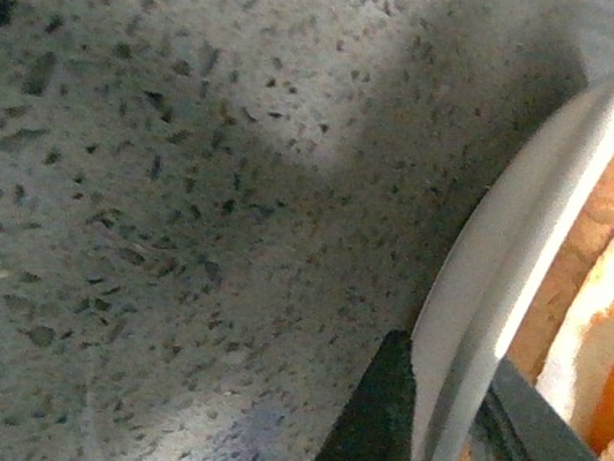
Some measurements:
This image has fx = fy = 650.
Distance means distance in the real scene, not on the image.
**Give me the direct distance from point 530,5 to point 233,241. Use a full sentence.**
The direct distance between point 530,5 and point 233,241 works out to 6.7cm.

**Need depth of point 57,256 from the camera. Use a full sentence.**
From the viewpoint of this photo, point 57,256 is 6.7cm away.

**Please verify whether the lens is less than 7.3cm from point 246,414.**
nope

